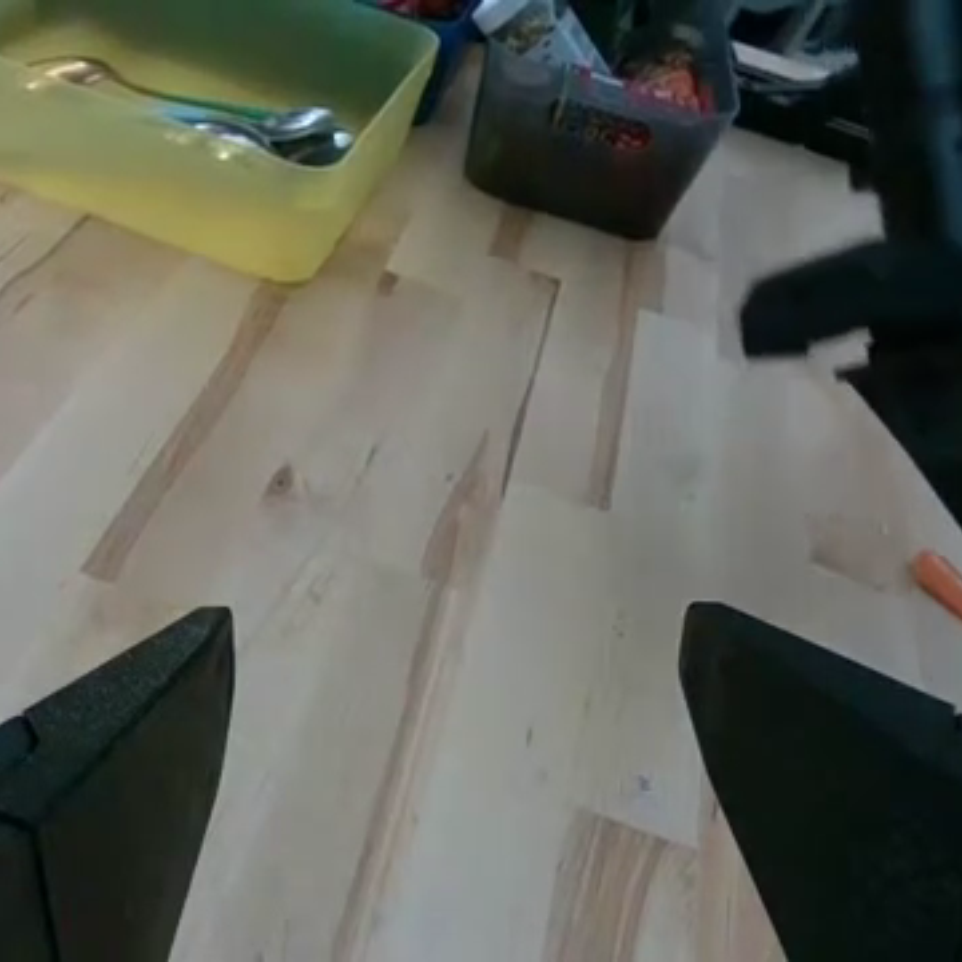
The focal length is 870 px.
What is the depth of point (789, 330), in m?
0.275
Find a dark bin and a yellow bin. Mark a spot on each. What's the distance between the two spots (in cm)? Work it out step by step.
Dark bin: pixel (586, 150), depth ≈ 47.0 cm
Yellow bin: pixel (70, 142), depth ≈ 38.8 cm
Difference across the image ≈ 25.3 cm
Depth difference = 47.0 - 38.8 = 8.2 cm
Total distance = √(difference across the image² + depth difference²) = √(25.3² + 8.2²) = 26.6 cm
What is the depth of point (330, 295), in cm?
41.4
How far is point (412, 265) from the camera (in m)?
0.443
